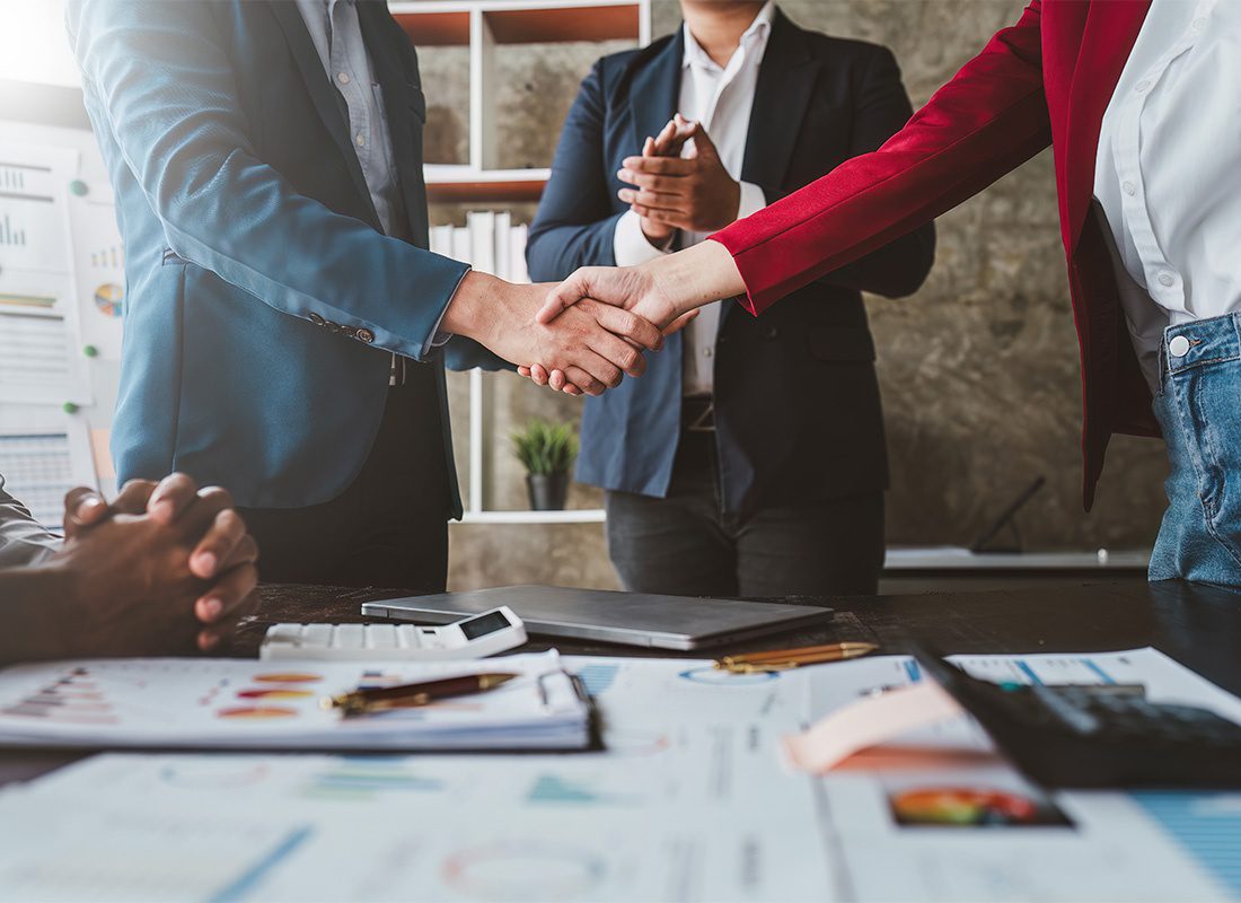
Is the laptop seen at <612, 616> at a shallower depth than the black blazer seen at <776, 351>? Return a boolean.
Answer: True
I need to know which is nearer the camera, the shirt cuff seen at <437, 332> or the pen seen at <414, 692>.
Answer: The pen
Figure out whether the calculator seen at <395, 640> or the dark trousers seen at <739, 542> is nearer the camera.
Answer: The calculator
